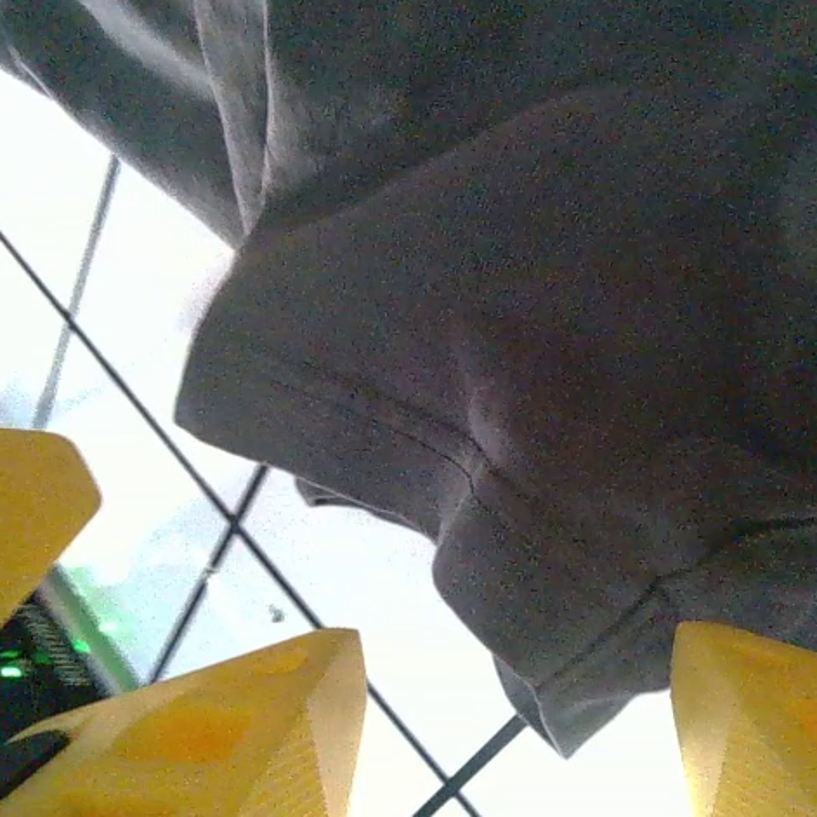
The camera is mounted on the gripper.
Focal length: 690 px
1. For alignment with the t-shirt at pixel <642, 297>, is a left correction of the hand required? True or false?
False
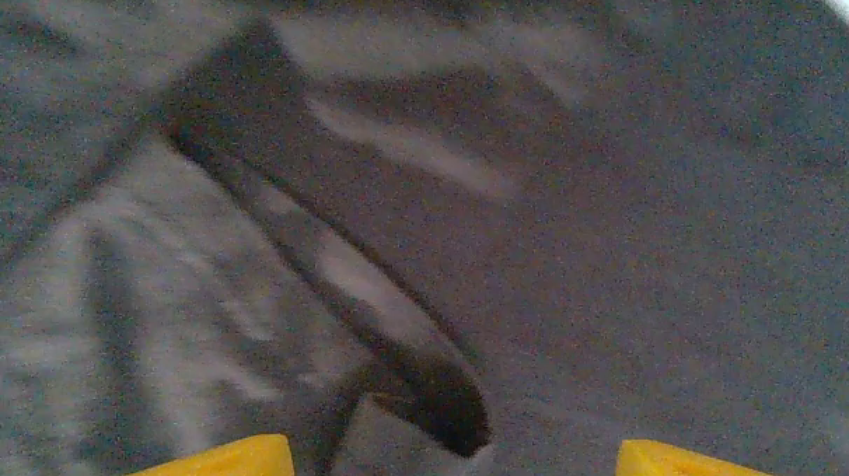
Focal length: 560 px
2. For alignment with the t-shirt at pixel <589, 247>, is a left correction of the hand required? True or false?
False
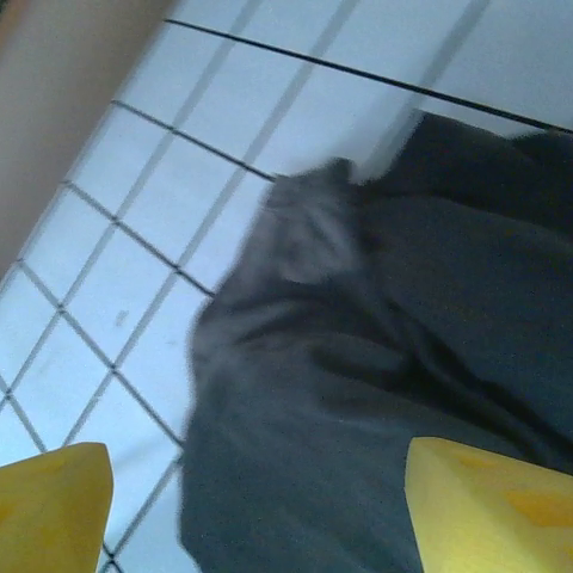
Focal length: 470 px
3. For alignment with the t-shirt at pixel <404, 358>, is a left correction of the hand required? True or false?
False
